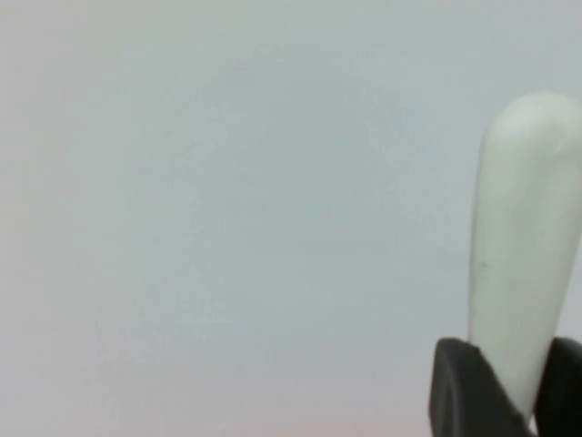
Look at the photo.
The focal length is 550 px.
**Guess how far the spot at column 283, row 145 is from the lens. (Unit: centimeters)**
Roughly 36.6 cm

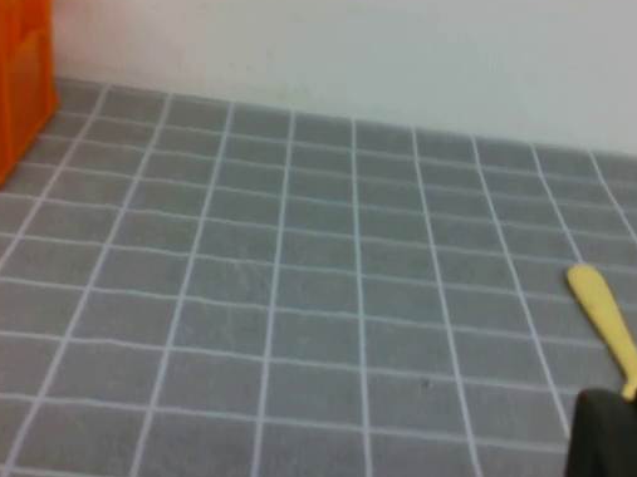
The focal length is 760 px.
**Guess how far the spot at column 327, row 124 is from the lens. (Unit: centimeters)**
Roughly 63.1 cm

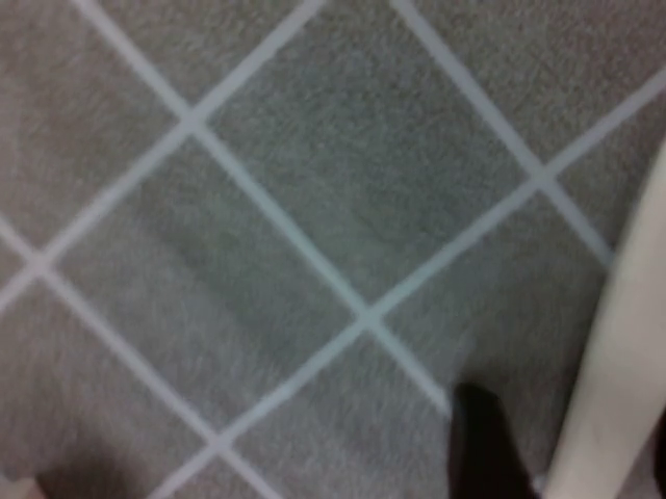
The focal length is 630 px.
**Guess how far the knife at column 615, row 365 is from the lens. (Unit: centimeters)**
Roughly 11.5 cm

